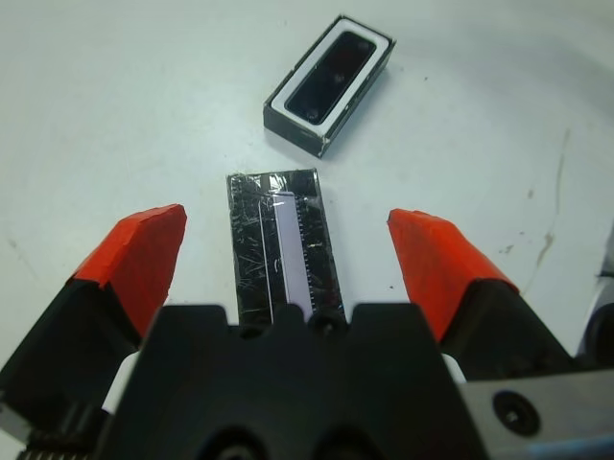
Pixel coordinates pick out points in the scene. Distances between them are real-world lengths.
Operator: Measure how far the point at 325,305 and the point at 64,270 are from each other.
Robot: Roughly 15.1 cm
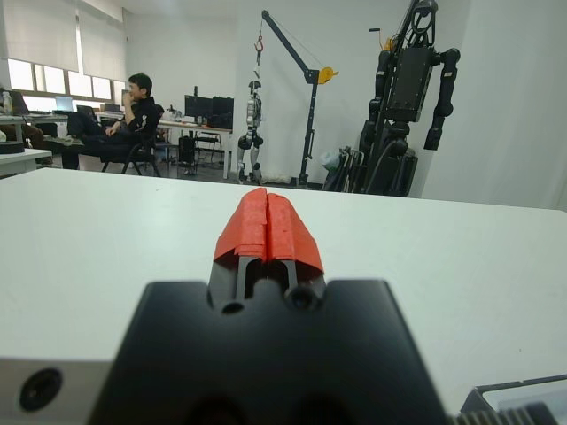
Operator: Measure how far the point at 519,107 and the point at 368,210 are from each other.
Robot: Roughly 190.5 cm
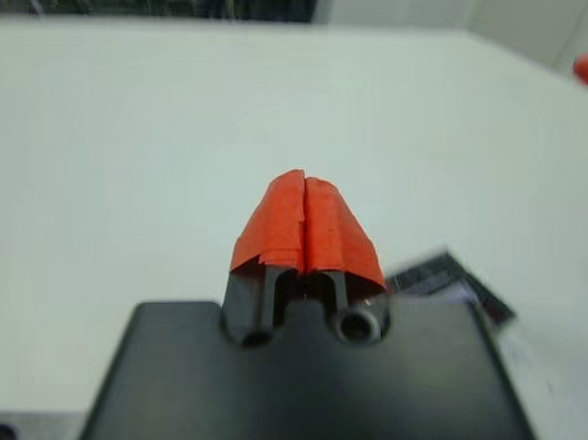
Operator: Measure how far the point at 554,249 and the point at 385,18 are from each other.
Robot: Roughly 209.6 cm
